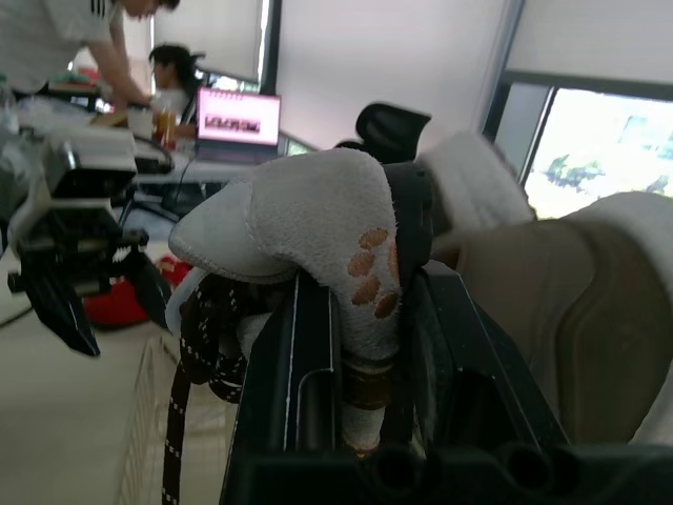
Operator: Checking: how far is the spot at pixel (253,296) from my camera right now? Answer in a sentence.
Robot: Seen from the camera, the spot at pixel (253,296) lies at a depth of 10.1 cm.
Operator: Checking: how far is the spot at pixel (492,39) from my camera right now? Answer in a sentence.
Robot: Seen from the camera, the spot at pixel (492,39) lies at a depth of 103.2 cm.
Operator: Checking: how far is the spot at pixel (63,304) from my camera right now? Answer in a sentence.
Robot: Seen from the camera, the spot at pixel (63,304) lies at a depth of 24.9 cm.
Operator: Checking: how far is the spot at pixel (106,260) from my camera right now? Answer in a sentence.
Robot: Seen from the camera, the spot at pixel (106,260) lies at a depth of 28.6 cm.
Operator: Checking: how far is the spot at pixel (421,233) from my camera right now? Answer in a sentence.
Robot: Seen from the camera, the spot at pixel (421,233) lies at a depth of 8.3 cm.
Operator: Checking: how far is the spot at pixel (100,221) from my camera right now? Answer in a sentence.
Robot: Seen from the camera, the spot at pixel (100,221) lies at a depth of 28.0 cm.
